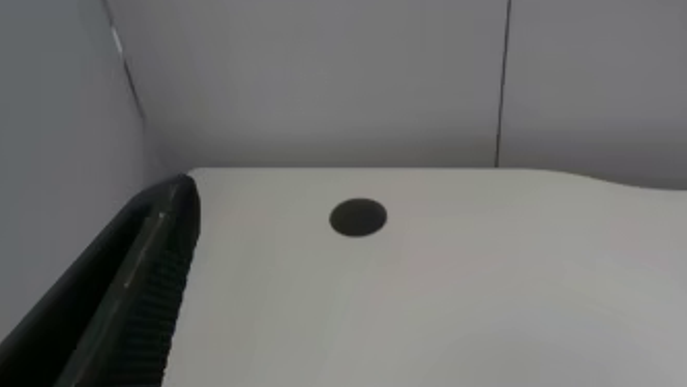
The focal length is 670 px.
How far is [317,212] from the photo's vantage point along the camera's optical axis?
704 mm

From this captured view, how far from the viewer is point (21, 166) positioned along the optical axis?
0.50m

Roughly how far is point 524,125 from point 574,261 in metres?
0.18

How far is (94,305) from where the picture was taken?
9.3 centimetres

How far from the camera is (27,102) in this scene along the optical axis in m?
0.52

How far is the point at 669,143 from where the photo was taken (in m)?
0.71

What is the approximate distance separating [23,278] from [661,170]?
2.115 feet

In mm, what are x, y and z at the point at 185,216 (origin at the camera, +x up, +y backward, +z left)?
(-4, -114, 26)

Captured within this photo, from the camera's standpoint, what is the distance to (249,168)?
2.541 ft

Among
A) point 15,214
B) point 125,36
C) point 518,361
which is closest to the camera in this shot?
point 15,214

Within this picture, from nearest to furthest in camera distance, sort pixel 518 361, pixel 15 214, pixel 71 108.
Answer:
pixel 15 214
pixel 518 361
pixel 71 108

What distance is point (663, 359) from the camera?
52.5cm

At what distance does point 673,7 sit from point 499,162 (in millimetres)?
242

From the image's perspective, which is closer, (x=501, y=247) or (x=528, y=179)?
(x=501, y=247)

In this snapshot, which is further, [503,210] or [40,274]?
[503,210]

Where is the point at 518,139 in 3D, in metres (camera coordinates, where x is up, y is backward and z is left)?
(0.060, -0.740, -0.197)

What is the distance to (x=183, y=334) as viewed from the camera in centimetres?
59.5

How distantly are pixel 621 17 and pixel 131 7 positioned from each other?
48.0 cm

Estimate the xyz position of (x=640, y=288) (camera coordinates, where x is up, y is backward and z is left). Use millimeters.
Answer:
(-86, -584, -270)

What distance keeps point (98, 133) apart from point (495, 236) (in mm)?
389

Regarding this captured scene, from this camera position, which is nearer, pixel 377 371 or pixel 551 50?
pixel 377 371

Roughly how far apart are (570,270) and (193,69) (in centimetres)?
43.5

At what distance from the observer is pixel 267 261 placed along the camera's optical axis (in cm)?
65.5
